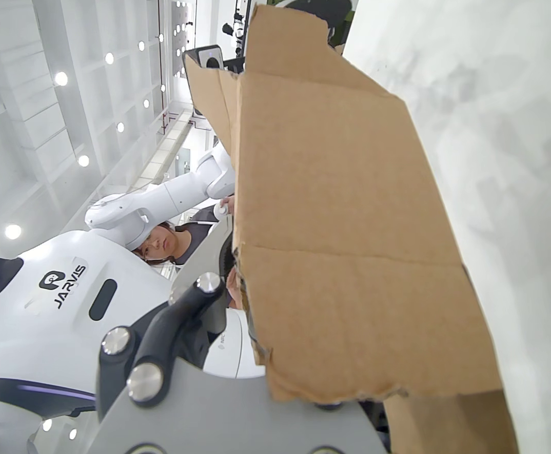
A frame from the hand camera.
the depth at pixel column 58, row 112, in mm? It's about 3769 mm away.
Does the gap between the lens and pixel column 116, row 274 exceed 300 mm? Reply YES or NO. YES
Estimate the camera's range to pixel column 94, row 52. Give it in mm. Approximately 4086 mm.
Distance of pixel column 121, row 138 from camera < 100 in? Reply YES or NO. NO
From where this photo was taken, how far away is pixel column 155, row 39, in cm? Approximately 576.3 cm.
